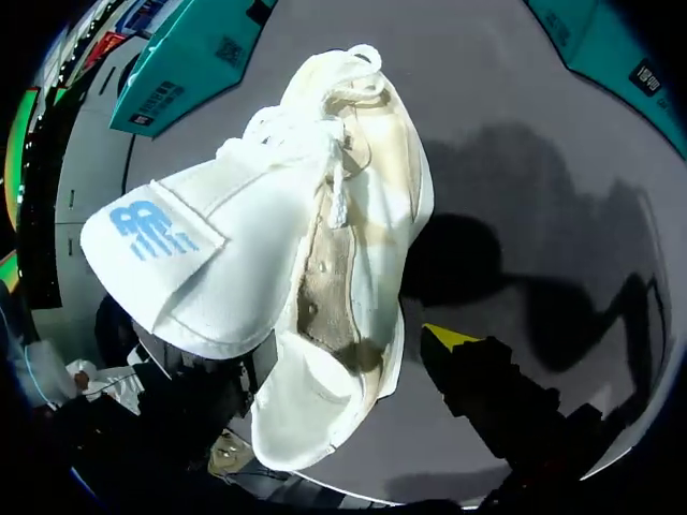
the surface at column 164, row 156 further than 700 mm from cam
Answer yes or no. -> no
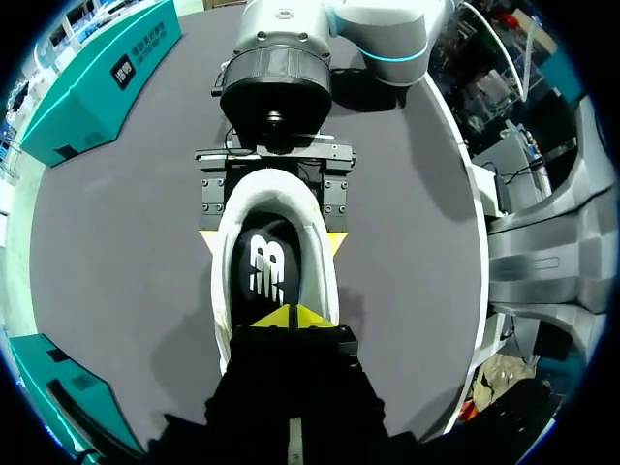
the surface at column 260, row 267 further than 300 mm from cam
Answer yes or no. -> no
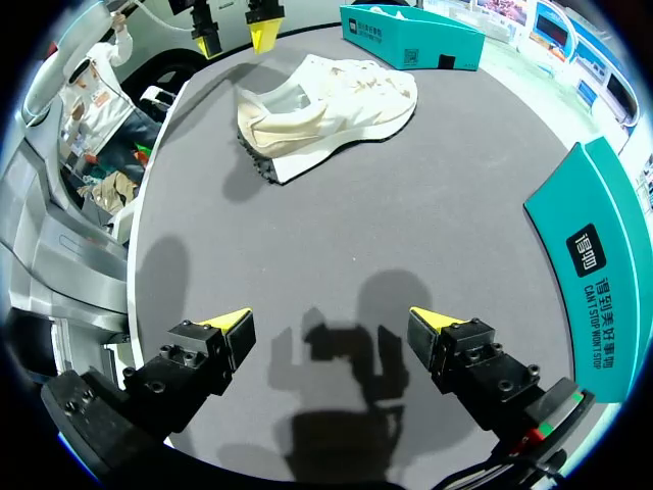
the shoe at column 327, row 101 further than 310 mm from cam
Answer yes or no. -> no
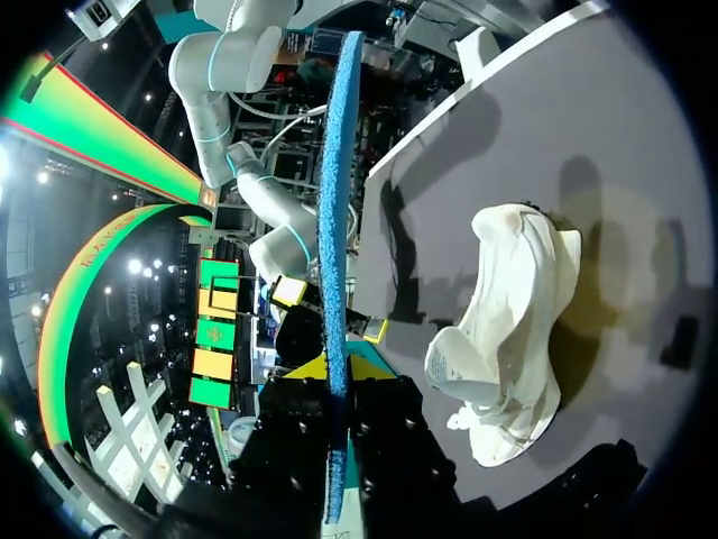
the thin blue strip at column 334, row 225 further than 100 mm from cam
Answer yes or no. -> no
